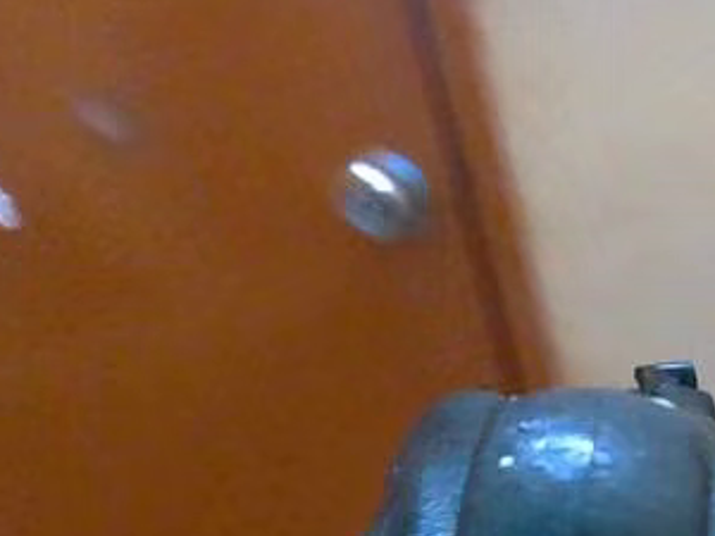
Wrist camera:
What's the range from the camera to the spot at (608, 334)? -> 700 mm
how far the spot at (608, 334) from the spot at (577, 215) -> 91 mm
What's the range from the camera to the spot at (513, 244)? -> 711 mm
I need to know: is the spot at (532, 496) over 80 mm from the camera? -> nope
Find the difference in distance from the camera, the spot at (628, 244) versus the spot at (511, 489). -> 620 mm
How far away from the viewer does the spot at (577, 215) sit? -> 689 mm
